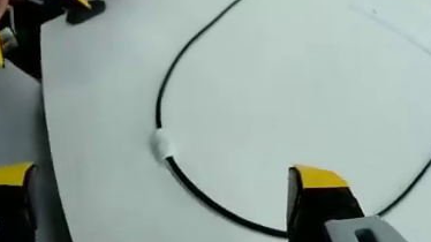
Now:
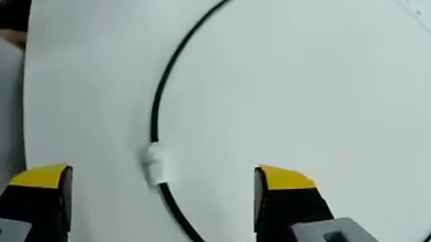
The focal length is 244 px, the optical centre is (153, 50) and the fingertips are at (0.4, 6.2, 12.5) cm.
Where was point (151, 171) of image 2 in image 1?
[160, 149]
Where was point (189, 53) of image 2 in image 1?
[182, 68]
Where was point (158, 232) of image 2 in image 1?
[168, 196]
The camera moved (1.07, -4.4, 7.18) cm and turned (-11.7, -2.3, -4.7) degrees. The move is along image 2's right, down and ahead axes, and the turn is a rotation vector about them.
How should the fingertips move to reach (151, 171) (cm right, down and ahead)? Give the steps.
Match in image 1: (160, 149)
Lens distortion: large, but it has little effect on this depth
Corrected for the turn = (160, 149) rotated by (11.7, 2.3, 4.7) degrees = (163, 95)
Parallax in y = 95 - 171 = -76 px
Pixels from centre = 95 - 50 = 45 px
Depth = (focal length · move down - pixels from centre · move ahead) / parallax = (244 · (-4.4) - 45 · 7.18) / (-76) = (-1073.6 - 323.1) / (-76) = -1396.7 / (-76) = 18.4 cm
Right of the camera ≈ -0.2 cm
Down from the camera ≈ 10.0 cm
Offset = (right, down, depth) - fingertips = (-0.2, 10.0, 18.4) - (0.4, 6.2, 12.5) = (-0.6, 3.8, 5.9) cm
Between the fingers? no
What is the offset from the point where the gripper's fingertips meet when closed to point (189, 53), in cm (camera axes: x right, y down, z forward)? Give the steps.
Match in image 1: (182, 68)
Lens distortion: small
Corrected for the turn = (182, 68) rotated by (11.7, 2.3, 4.7) degrees = (193, 21)
Parallax in y = 21 - 53 = -32 px
Pixels from centre = 21 - 50 = -29 px
Depth = (focal length · move down - pixels from centre · move ahead) / parallax = (244 · (-4.4) - (-29) · 7.18) / (-32) = (-1073.6 - (-208.22)) / (-32) = -865.38 / (-32) = 27.0 cm
Right of the camera = (x - centre x) · depth / focal length = (189 - 153) · 27.0 / 244 = 4.0 cm
Down from the camera = (y - centre y) · depth / focal length = (53 - 50) · 27.0 / 244 = 0.3 cm
Offset = (right, down, depth) - fingertips = (4.0, 0.3, 27.0) - (0.4, 6.2, 12.5) = (3.6, -5.9, 14.5) cm
Between the fingers? no
